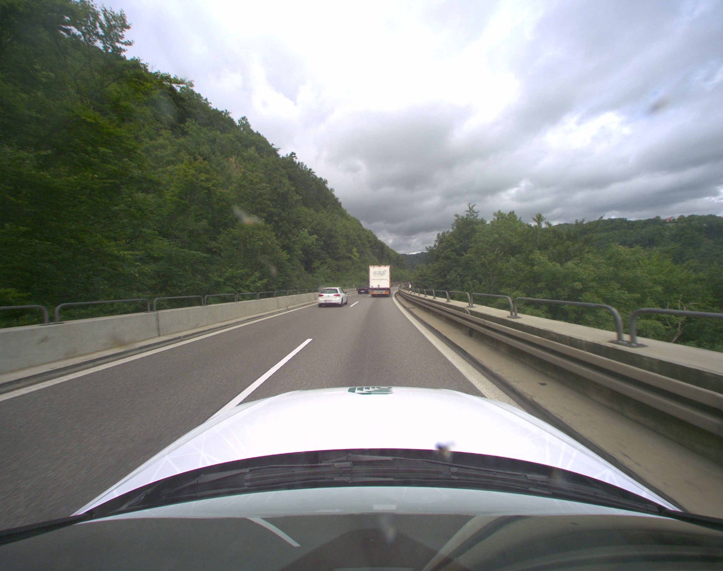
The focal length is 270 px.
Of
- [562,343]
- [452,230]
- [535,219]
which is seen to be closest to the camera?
[562,343]

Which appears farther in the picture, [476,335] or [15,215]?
[15,215]

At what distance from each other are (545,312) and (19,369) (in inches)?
854

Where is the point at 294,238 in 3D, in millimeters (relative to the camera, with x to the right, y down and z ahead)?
(-6978, -4293, 26037)

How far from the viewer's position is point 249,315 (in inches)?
528

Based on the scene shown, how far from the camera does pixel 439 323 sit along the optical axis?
951 centimetres

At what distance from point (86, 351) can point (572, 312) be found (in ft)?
69.2

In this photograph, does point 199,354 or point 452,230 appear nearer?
point 199,354

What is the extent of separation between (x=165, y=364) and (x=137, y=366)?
1.59 feet

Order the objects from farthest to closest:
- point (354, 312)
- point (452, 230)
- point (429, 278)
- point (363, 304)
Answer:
point (452, 230) → point (429, 278) → point (363, 304) → point (354, 312)

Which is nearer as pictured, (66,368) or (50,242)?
(66,368)

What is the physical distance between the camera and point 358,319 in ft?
39.0

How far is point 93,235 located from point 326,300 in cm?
1125

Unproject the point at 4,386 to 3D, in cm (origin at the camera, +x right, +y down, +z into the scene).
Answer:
(-546, 152, 408)

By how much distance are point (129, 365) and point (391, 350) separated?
17.8 ft

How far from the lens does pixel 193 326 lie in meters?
9.34

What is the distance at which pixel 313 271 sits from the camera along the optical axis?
6465cm

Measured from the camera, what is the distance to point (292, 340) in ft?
24.8

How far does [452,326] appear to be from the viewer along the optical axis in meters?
8.59

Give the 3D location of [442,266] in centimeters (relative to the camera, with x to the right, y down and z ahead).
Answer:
(1515, -331, 5370)

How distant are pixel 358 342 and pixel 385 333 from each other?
5.01 ft

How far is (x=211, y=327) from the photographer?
9334 mm

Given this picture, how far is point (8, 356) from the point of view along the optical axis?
4641mm
